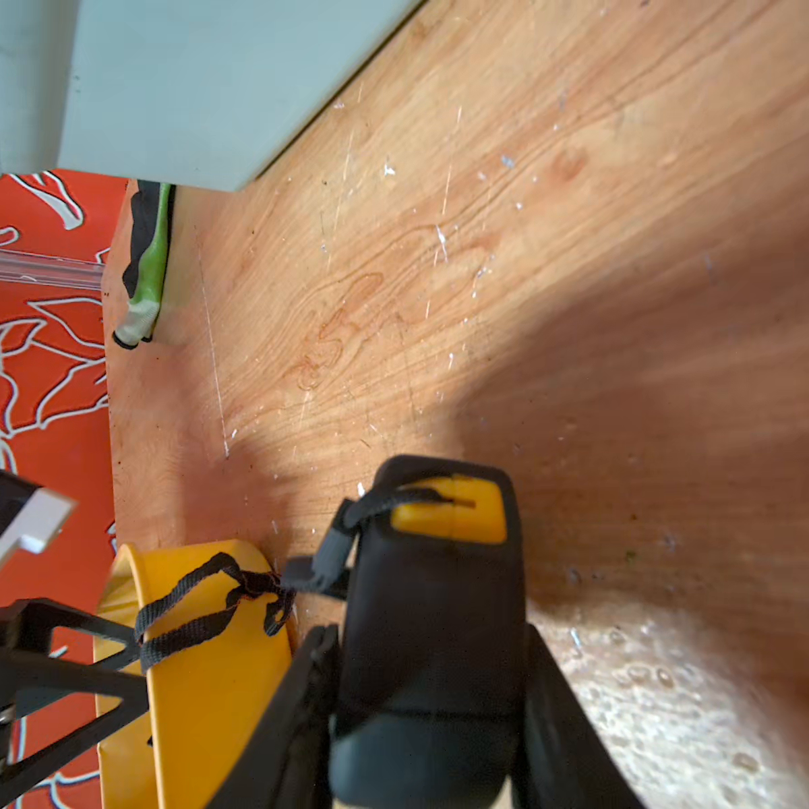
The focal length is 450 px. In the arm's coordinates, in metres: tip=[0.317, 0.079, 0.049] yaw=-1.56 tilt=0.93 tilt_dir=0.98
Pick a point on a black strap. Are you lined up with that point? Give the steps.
Black strap: pixel (256, 585)
Where the gripper would land if lowered vertically: (544, 599)
Error right in the picture ≈ -0.161 m
Error up in the picture ≈ -0.039 m (as if seen from straight overhead; perspective puts the point's pixel above the landing spot)
Picture right, in the arm's axes = (cos(yaw), sin(yaw)) = (cos(-1.56), sin(-1.56)) = (0.011, -1.000)
Picture up, in the arm's axes = (-sin(yaw), cos(yaw)) = (1.000, 0.011)
Move = error right * picture right + error up * picture up = -0.161 * (0.011, -1.000) + (-0.039) * (1.000, 0.011) = (-0.041, 0.161) m
New position = tip + move = (0.317, 0.079) + (-0.041, 0.161) = (0.276, 0.240) m
Length of the move = sqrt((-0.041)^2 + 0.161^2) = 0.166 m
Lined up (within 0.02 m)? 0.166 >= 0.02, so no
